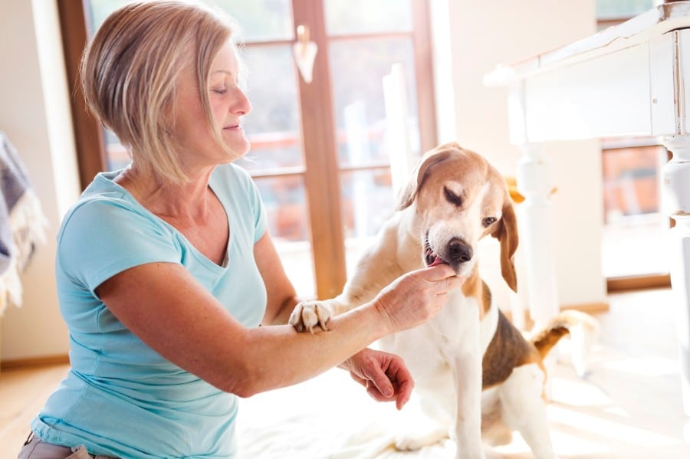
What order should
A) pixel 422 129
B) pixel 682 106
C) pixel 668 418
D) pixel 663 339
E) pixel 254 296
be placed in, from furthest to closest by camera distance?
pixel 422 129 > pixel 663 339 > pixel 668 418 > pixel 254 296 > pixel 682 106

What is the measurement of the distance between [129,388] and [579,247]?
2128 mm

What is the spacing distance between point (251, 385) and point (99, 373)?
31 centimetres

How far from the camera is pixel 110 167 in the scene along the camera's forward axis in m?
2.79

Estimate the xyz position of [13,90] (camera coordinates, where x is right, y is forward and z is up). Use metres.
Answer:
(-1.21, 2.38, 0.51)

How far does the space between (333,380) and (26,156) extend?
1.40 metres

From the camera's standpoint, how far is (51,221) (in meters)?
2.44

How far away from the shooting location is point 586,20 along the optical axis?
2.56 m

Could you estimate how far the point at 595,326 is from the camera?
1524 mm

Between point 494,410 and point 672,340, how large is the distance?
1.17m

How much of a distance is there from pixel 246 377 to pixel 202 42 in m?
0.51

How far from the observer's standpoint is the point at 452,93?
8.46 ft

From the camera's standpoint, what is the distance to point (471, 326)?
120cm

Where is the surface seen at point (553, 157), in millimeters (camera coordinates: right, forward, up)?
(835, 2631, 289)

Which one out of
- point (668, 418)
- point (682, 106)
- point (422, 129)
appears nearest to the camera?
point (682, 106)

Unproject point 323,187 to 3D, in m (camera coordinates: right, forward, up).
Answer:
(-0.10, 2.85, 0.18)

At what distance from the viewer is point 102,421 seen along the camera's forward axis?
1005mm

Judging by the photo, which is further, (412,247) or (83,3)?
(83,3)

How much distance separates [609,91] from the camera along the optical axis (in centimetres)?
126

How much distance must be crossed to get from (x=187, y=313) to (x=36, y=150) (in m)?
1.84

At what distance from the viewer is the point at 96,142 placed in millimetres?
2709

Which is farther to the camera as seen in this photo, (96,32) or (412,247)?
(412,247)

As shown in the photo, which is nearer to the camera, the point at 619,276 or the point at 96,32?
the point at 96,32
